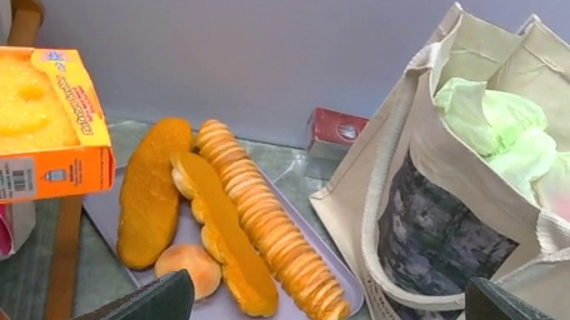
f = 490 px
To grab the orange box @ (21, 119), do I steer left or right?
Left.
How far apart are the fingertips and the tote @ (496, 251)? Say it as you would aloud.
Twenty-eight centimetres.
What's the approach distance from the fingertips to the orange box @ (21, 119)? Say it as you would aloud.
Fifteen centimetres.
